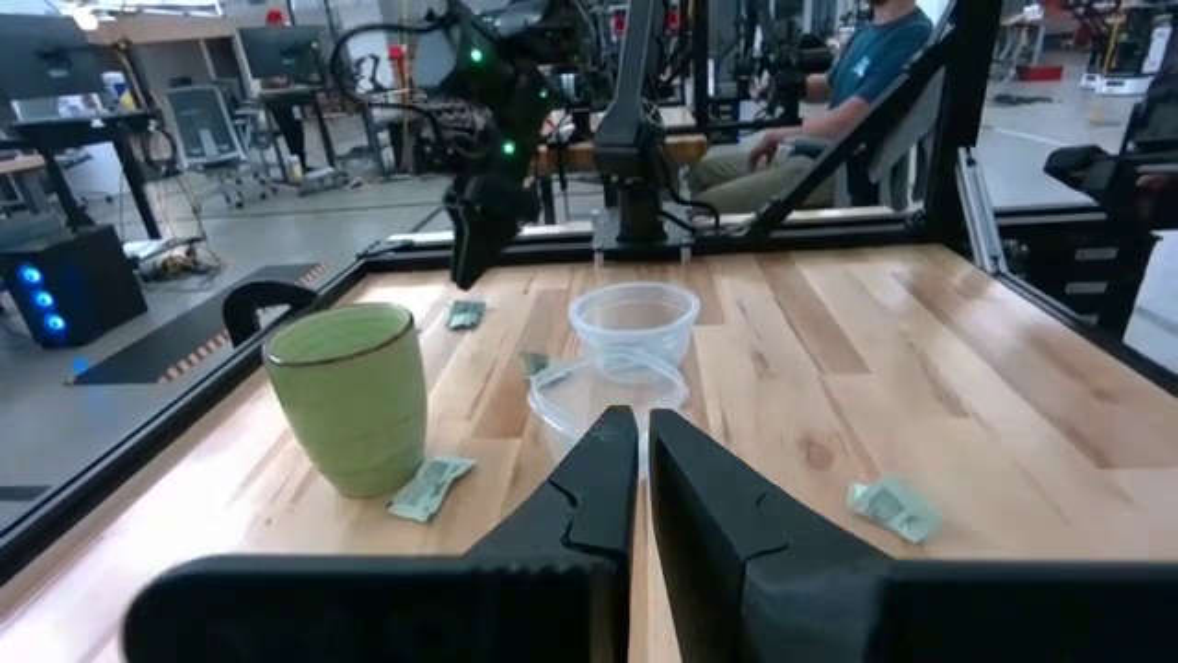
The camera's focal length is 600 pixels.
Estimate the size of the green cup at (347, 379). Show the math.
True size ≈ 12.7 cm
Endpoints: (333, 310), (373, 496)
Apparent size = √((373 - 333)² + (496 - 310)²) = 190 px
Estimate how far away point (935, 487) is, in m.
0.35
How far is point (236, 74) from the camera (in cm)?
435.1
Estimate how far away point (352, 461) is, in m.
0.37
